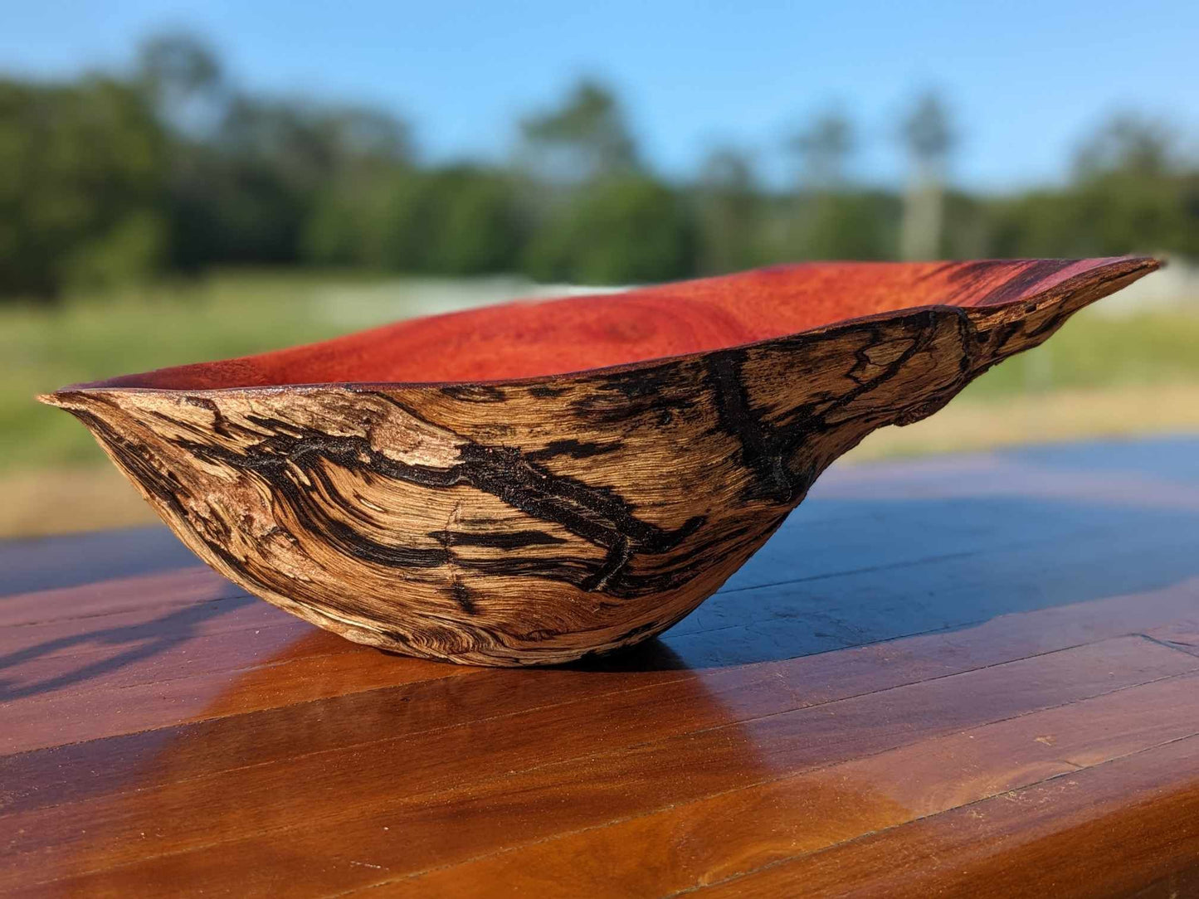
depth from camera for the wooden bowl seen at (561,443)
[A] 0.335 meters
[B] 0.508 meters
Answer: B
